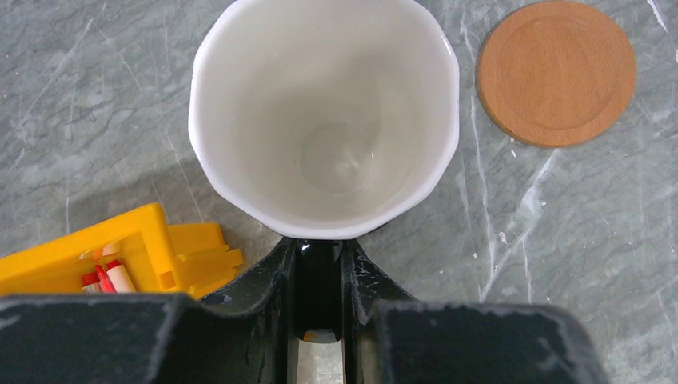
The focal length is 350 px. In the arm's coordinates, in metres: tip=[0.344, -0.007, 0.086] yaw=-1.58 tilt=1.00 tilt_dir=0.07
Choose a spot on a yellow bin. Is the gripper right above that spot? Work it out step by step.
Yellow bin: at (177, 258)
Spot straight below the gripper: (341, 233)
Error right in the picture ≈ -0.065 m
Error up in the picture ≈ -0.011 m
Picture right, in the arm's axes = (cos(yaw), sin(yaw)) = (cos(-1.58), sin(-1.58)) = (-0.009, -1.000)
Picture up, in the arm's axes = (-sin(yaw), cos(yaw)) = (1.000, -0.009)
Move = error right · picture right + error up · picture up = -0.065 · (-0.009, -1.000) + (-0.011) · (1.000, -0.009) = (-0.010, 0.065) m
Goal = tip + move = (0.344, -0.007) + (-0.010, 0.065) = (0.334, 0.058) m
Distance to move = √((-0.010)² + 0.065²) = 0.066 m
Lined up (within 0.02 m)? 0.066 ≥ 0.02, so no
